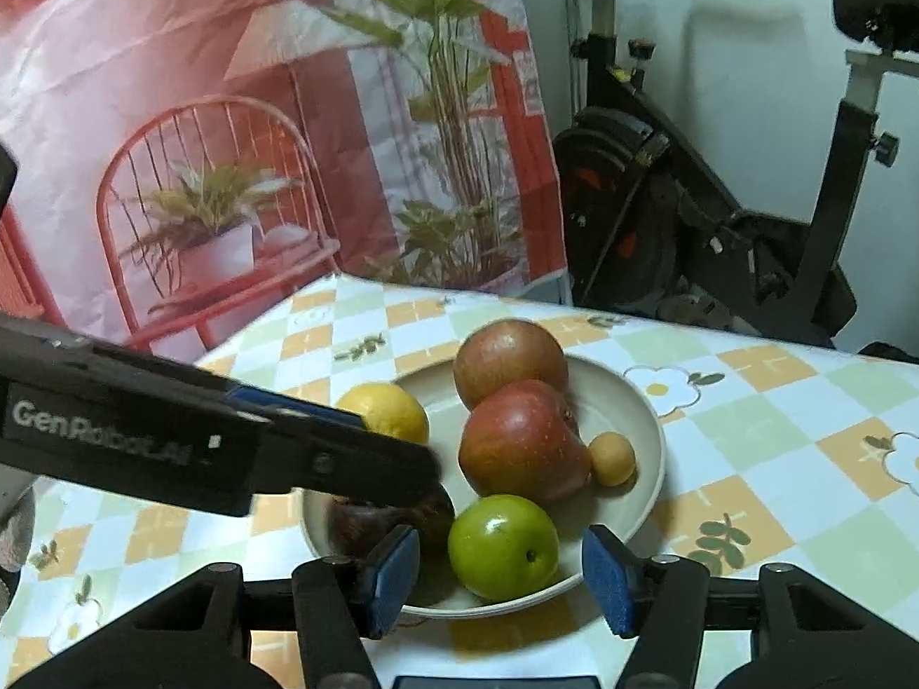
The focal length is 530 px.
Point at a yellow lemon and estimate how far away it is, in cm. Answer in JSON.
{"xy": [389, 411], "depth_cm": 26.5}
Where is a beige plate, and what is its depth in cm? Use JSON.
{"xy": [607, 402], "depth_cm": 29.7}
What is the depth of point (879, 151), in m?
0.54
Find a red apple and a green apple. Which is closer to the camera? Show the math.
Red apple: at (521, 446), depth ≈ 22.3 cm
Green apple: at (502, 541), depth ≈ 20.0 cm
Compare the depths: 20.0 < 22.3
Closer: green apple
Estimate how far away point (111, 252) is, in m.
0.67
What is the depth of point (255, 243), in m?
0.82
